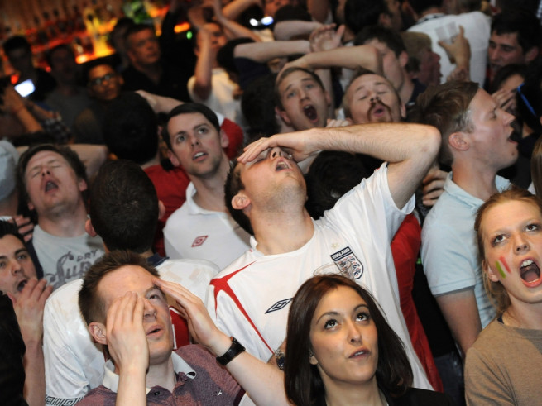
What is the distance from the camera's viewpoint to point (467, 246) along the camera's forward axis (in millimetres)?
3153

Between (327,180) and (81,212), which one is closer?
(327,180)

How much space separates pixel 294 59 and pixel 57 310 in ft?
9.20

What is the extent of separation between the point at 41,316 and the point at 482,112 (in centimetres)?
212

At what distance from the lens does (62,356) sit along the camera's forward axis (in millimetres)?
2975

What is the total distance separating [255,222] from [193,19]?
392 cm

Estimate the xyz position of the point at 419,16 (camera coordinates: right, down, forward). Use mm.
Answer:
(1161, -1451, 6009)

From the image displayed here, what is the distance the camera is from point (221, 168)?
4.13 m

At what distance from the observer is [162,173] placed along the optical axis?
4542 millimetres

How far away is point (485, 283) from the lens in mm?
2728

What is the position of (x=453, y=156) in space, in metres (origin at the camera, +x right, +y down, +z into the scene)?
(0.82, -0.21, 3.46)

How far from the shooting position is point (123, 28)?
736cm

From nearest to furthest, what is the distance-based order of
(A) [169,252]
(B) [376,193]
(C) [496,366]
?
1. (C) [496,366]
2. (B) [376,193]
3. (A) [169,252]

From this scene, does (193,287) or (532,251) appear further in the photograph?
(193,287)

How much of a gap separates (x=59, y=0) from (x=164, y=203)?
5.87 metres

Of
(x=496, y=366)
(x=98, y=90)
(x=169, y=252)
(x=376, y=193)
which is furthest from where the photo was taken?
(x=98, y=90)

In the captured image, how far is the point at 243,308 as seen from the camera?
112 inches

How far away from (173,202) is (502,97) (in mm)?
1957

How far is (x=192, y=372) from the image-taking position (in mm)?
2757

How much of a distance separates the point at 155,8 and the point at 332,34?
4633mm

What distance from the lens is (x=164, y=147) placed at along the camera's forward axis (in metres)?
4.98

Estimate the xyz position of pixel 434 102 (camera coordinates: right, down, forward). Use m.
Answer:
(0.76, -0.47, 3.60)
